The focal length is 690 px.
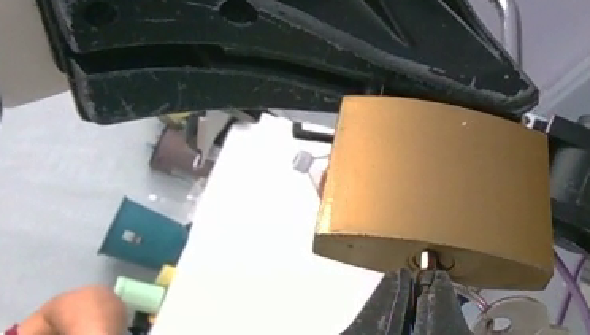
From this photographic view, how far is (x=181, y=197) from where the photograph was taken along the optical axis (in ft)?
10.27

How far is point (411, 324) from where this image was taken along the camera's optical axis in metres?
0.11

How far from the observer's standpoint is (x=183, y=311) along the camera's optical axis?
9.109 feet

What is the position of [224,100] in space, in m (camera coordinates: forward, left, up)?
(0.211, 0.019, 0.019)

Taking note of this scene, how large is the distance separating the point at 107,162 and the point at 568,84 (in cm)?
259.7

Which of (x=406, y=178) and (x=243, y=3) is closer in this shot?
(x=406, y=178)

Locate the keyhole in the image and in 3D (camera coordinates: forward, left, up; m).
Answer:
(424, 262), at (0.141, -0.027, -0.020)

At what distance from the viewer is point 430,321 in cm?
10.5

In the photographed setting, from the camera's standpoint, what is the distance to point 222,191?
3017mm

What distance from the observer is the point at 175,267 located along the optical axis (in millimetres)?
2881

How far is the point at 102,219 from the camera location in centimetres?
303.8

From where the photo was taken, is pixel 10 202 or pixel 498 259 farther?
pixel 10 202

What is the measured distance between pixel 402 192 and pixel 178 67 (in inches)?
3.31

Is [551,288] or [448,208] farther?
[551,288]

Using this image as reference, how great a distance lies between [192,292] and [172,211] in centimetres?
43.2

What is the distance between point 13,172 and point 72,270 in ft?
1.50

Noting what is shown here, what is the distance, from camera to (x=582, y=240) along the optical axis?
17.85 inches

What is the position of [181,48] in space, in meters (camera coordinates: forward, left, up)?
(0.201, 0.030, 0.032)
